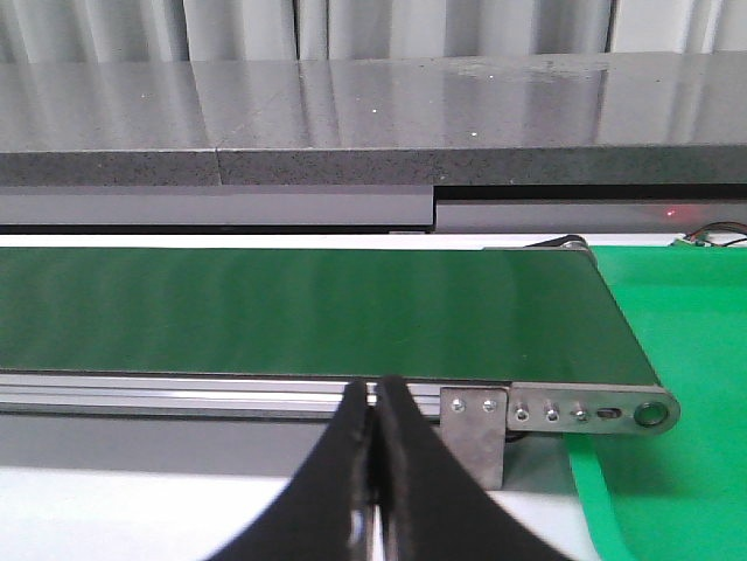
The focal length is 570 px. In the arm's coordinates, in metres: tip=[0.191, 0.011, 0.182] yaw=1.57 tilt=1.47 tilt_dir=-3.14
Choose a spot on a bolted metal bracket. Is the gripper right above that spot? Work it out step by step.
Bolted metal bracket: pixel (473, 411)
Going straight down, the gripper lands: below the picture
Error right in the picture ~ 0.046 m
Error up in the picture ~ 0.140 m
Picture right, in the arm's axes = (cos(yaw), sin(yaw)) = (cos(1.57), sin(1.57)) = (0.001, 1.000)
Picture up, in the arm's axes = (-sin(yaw), cos(yaw)) = (-1.000, 0.001)
Move = error right * picture right + error up * picture up = 0.046 * (0.001, 1.000) + 0.140 * (-1.000, 0.001) = (-0.140, 0.046) m
Goal = tip + move = (0.191, 0.011) + (-0.140, 0.046) = (0.051, 0.057) m
Length of the move = sqrt((-0.140)**2 + 0.046**2) = 0.147 m
Lined up (within 0.02 m)? 0.147 >= 0.02, so no
